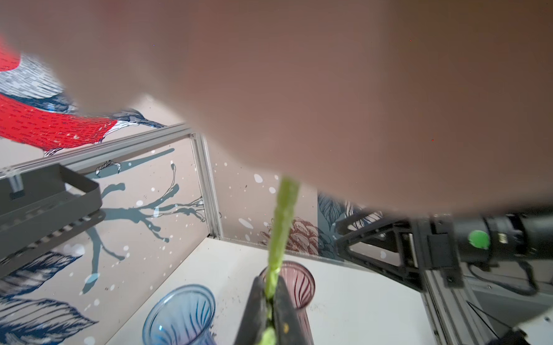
[request] Could you check which is nearer to the camera, point (113, 283) or point (187, 255)?
[reply] Point (113, 283) is closer.
[request] Can you tell if point (452, 340) is closer to the camera than point (31, 337)?
[reply] no
[request] what depth is point (173, 334) at
[reply] I'd estimate 31.8 cm.
[request] what is distance of point (347, 343) to the camera
[reply] Roughly 47.3 cm from the viewpoint.
[request] Estimate depth: point (111, 201).
[reply] That's 51.3 cm.
[request] If you stretched a string from point (187, 255) straight to point (111, 201), how long would it be?
[reply] Close to 33.9 cm.
